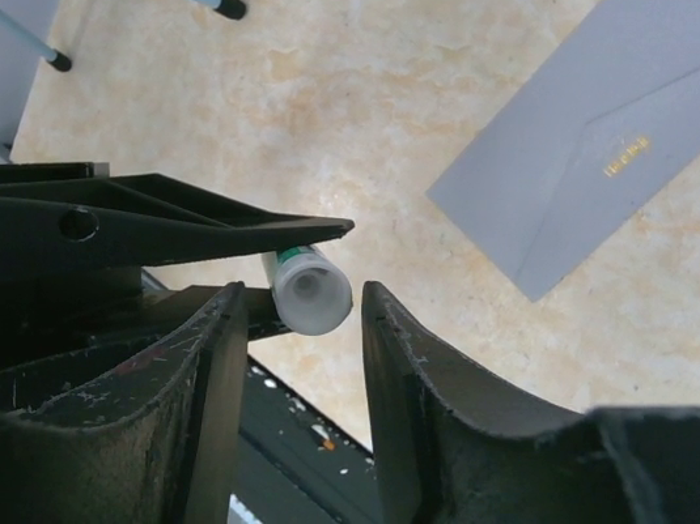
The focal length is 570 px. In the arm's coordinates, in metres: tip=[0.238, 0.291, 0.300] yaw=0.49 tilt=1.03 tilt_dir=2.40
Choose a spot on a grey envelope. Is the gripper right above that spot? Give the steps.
Grey envelope: at (679, 52)
Where the gripper would land: (509, 267)
Offset right in the picture ≈ 0.107 m
Offset up in the picture ≈ 0.135 m
Picture right, in the arm's axes = (cos(yaw), sin(yaw)) = (cos(0.49), sin(0.49)) = (0.882, 0.471)
Picture up, in the arm's axes = (-sin(yaw), cos(yaw)) = (-0.471, 0.882)
Move = offset right * picture right + offset up * picture up = 0.107 * (0.882, 0.471) + 0.135 * (-0.471, 0.882) = (0.031, 0.169) m
Target = tip + move = (0.238, 0.291) + (0.031, 0.169) = (0.269, 0.460) m
Length of the move = sqrt(0.031^2 + 0.169^2) = 0.172 m
Lined up (within 0.02 m)? 0.172 >= 0.02, so no
